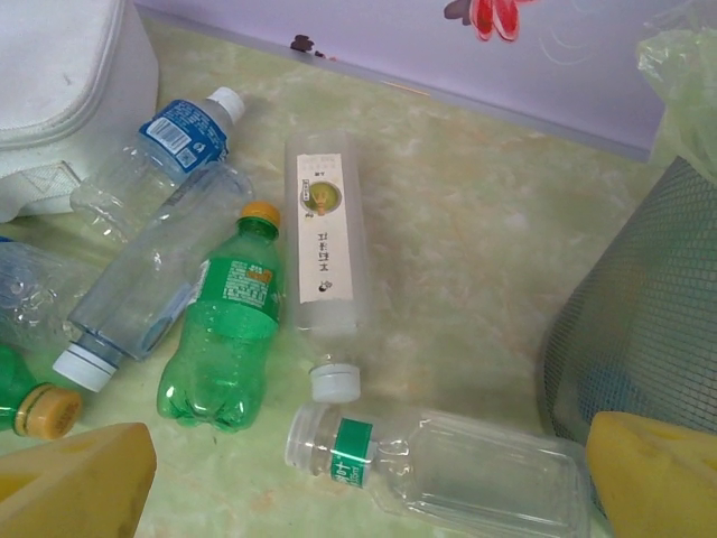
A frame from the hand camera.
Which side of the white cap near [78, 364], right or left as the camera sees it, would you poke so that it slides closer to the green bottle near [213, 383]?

Left.

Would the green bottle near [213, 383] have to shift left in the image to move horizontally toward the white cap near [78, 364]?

Yes.

